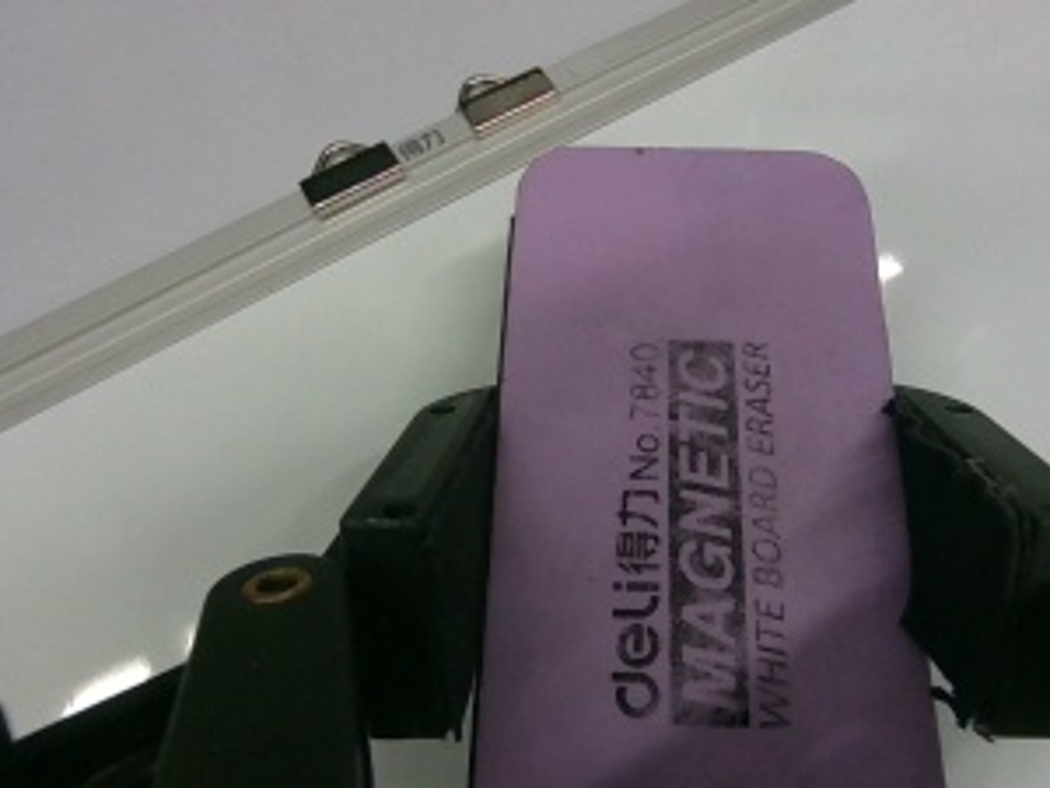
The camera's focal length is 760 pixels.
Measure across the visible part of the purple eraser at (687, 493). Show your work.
Physical size: about 4.5 cm
Opposite edges: (498, 493), (901, 493)
Apparent size = 901 - 498 = 403 px
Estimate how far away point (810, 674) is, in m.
0.077
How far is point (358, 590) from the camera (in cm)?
6.7
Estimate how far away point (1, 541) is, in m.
0.123
